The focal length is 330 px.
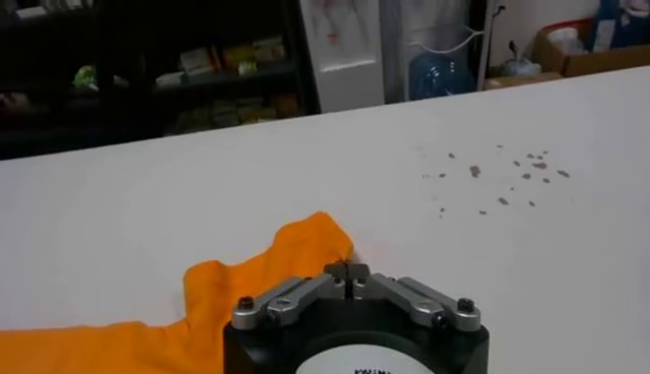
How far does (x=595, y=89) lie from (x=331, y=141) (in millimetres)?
299

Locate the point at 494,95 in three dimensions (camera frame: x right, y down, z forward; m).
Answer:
(0.198, -0.111, 0.395)

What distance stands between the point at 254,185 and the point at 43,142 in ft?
3.23

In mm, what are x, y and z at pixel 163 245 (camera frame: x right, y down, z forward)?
(-150, 52, 300)

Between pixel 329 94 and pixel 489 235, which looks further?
pixel 329 94

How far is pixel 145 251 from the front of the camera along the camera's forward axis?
0.30 metres

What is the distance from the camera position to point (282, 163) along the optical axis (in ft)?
1.20

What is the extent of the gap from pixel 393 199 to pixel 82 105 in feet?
5.63

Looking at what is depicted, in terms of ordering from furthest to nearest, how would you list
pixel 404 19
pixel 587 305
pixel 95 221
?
pixel 404 19 → pixel 95 221 → pixel 587 305

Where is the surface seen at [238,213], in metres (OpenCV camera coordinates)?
(-0.086, 0.024, 0.315)

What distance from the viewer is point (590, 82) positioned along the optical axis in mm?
379

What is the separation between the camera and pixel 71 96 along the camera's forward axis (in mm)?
1473

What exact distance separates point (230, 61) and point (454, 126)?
5.065 ft

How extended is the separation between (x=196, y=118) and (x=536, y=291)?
73.23 inches

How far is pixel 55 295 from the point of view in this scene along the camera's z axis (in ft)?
0.91

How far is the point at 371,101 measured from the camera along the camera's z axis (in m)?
1.51

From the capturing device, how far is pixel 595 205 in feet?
0.82

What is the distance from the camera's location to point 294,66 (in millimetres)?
1503

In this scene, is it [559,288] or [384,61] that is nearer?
[559,288]

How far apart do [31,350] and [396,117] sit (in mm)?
390

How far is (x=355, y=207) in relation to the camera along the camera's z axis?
0.29 m

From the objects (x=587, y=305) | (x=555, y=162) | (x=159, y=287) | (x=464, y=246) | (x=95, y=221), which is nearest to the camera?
(x=587, y=305)
